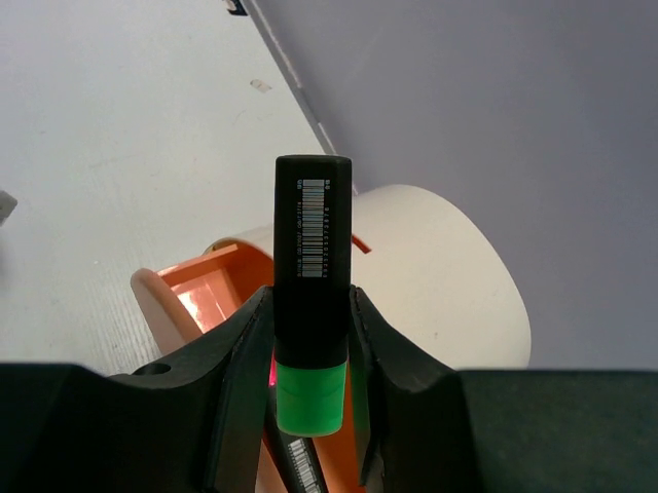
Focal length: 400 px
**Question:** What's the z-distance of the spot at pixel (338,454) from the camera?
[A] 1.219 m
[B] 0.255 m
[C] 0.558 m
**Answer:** [B] 0.255 m

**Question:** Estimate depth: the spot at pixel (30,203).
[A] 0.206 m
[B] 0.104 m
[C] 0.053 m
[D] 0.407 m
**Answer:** [D] 0.407 m

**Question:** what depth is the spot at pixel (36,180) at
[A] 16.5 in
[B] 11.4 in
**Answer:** [A] 16.5 in

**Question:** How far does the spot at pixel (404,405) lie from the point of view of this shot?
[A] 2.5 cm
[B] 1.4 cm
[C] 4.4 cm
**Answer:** [C] 4.4 cm

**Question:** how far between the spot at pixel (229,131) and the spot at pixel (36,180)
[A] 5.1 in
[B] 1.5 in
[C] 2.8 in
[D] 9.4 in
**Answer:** [D] 9.4 in

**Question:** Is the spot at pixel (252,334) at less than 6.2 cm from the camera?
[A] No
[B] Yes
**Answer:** [A] No

